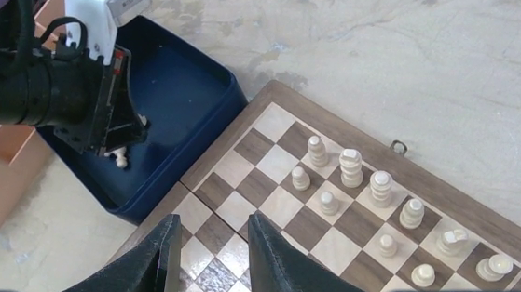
**how far r the fingers from the board at (234,185)
Give it in metres.**
I estimate 0.240 metres.

**What is the depth value of the dark blue tray at (186,95) in metres?**
Roughly 0.477 metres.

**Which side of the fingers is the dark blue tray at (186,95) on, and how far over in metres?**
Roughly 0.035 metres to the left.

